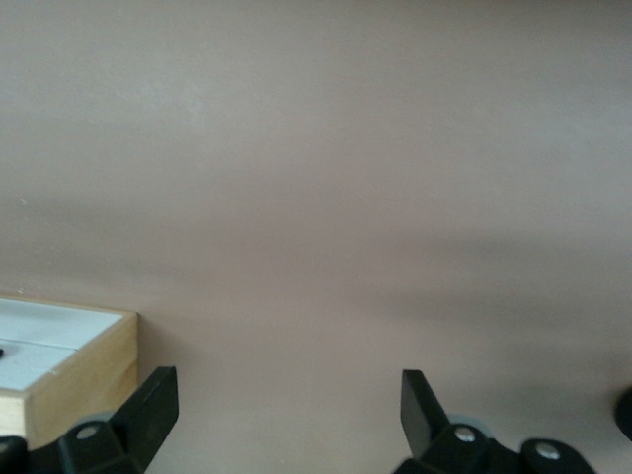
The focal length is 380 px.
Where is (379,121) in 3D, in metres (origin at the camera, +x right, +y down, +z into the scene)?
(0.076, -0.146, 0.477)

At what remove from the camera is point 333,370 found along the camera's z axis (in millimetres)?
555

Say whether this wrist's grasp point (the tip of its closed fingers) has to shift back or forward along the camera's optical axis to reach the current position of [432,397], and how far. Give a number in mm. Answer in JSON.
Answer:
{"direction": "back", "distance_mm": 40}

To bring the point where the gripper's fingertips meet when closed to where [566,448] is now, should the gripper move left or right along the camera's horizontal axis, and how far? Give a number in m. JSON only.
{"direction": "right", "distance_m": 0.073}

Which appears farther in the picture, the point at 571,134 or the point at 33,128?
the point at 33,128

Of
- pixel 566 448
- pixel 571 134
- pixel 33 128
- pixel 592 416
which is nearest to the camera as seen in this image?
pixel 566 448

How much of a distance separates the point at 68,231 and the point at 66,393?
225 millimetres

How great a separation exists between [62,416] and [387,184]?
46.4cm

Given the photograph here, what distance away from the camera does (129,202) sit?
519 millimetres

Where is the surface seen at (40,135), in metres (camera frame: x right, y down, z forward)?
(-0.372, -0.138, 0.507)

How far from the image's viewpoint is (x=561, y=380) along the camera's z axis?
21.13 inches

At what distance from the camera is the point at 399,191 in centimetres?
49.4

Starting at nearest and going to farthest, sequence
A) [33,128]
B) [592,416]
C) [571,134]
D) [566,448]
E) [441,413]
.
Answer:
[566,448] → [441,413] → [571,134] → [33,128] → [592,416]

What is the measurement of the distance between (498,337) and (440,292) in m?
0.10

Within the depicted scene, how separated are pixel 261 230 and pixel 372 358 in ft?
0.79

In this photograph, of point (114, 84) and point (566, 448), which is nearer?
point (566, 448)

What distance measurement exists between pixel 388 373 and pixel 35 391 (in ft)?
1.39

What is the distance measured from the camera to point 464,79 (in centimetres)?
46.1

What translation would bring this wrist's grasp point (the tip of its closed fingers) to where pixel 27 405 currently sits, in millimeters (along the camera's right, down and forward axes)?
(-271, 102, 203)

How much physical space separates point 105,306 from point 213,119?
0.32m

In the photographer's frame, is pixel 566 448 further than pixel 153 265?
No

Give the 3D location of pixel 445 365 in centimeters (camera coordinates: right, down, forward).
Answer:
(18.1, 18.1, 54.2)

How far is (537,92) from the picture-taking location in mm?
459

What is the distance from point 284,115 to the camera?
48.3cm

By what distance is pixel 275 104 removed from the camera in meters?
0.48

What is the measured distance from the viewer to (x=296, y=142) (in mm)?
489

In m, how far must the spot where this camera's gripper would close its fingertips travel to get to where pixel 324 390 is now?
0.43
